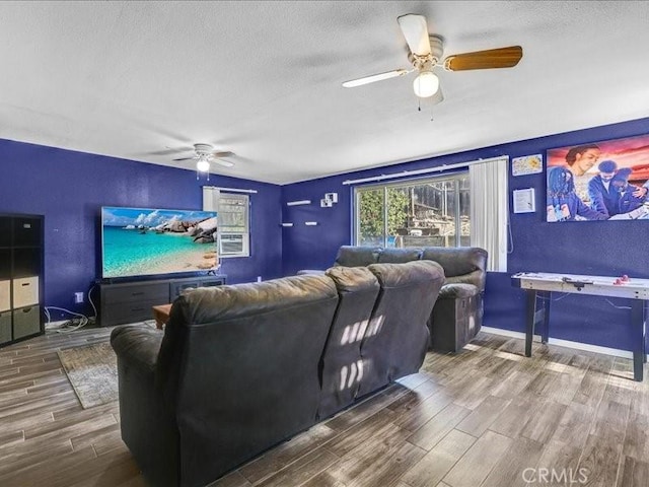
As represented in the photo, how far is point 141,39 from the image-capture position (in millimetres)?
1893

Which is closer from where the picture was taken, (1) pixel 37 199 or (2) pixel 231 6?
(2) pixel 231 6

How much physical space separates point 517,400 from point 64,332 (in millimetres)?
4812

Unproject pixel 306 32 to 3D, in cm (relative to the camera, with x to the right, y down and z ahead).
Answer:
(-10, -120, 185)

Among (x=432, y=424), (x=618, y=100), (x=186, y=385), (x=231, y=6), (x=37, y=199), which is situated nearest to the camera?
(x=186, y=385)

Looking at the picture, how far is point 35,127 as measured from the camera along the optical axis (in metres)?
3.39

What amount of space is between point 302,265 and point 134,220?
3190 millimetres

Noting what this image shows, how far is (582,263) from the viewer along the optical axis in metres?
3.47

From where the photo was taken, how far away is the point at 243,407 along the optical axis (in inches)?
59.8

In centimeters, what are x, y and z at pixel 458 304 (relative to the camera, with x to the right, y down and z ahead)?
(132, 60, 319)

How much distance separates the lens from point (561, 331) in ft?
11.7

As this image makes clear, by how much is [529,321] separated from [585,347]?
78 cm

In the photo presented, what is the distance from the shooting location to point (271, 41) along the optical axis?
1.92 meters

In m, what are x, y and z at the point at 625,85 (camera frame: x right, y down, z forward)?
(2.31, -1.21, 2.49)

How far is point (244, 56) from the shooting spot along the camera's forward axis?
2.08 meters

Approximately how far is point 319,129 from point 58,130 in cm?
281

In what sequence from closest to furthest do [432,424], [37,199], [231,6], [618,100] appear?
[231,6], [432,424], [618,100], [37,199]

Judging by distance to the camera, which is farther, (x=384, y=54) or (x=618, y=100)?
(x=618, y=100)

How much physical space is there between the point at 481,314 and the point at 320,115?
2.88 m

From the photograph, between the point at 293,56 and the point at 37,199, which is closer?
the point at 293,56

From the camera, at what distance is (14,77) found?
7.55ft

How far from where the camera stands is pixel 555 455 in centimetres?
173

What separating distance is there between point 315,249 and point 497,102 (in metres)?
4.23
